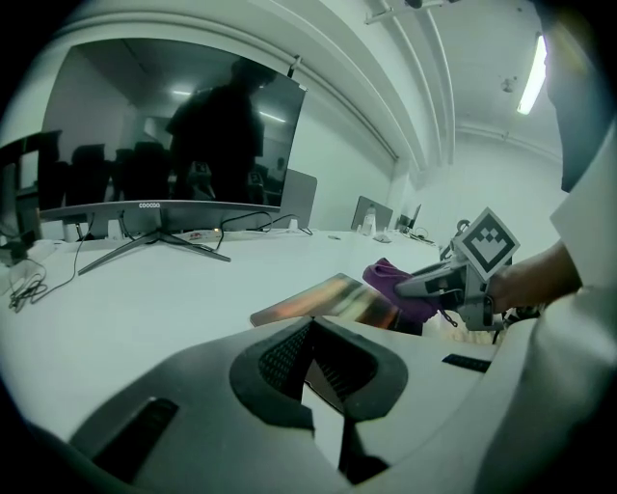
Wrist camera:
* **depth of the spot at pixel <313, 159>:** 88 cm
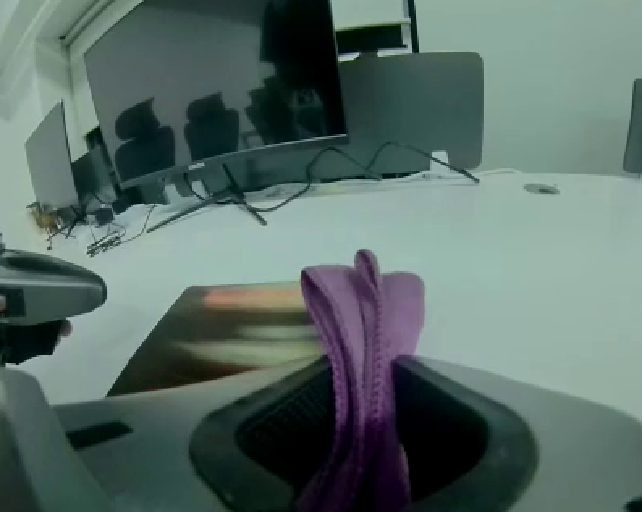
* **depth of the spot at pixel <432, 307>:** 18 cm
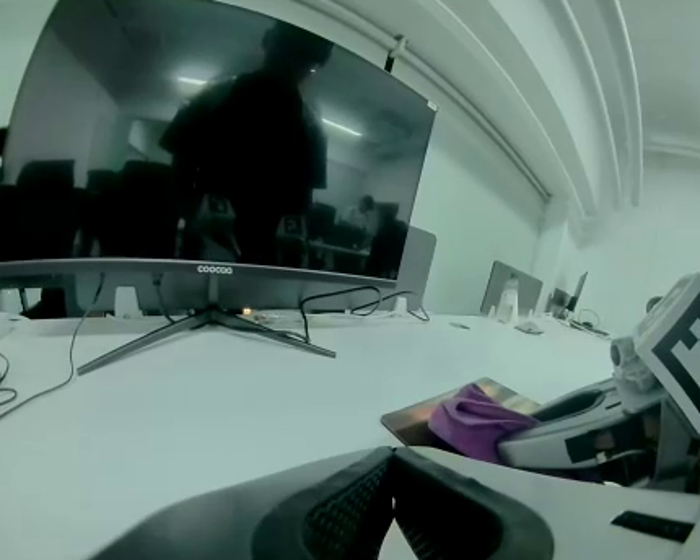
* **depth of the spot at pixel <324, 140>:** 34 cm
